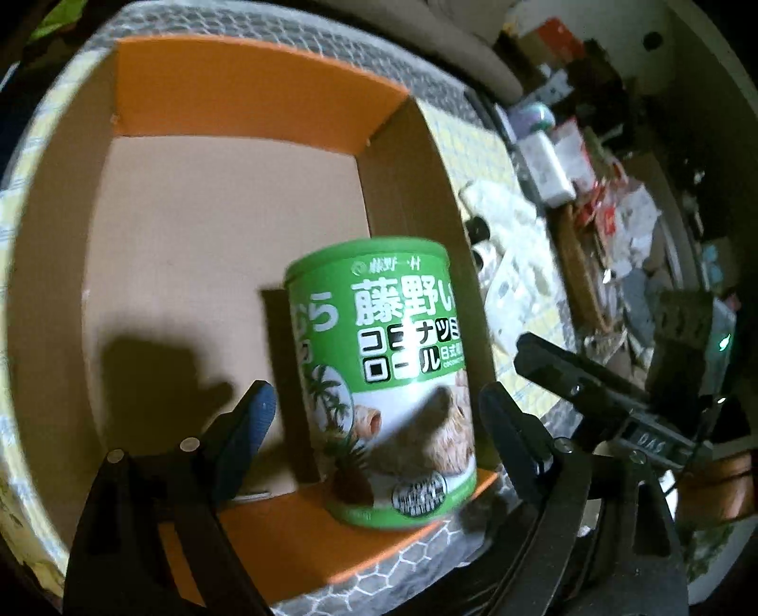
more distant: the cardboard box at (198, 163) or the snack canister	cardboard box
grip width for the snack canister (centimeters)	8.3
distance between the cardboard box at (198, 163) and the snack canister at (374, 317) (centimeters)	18.1
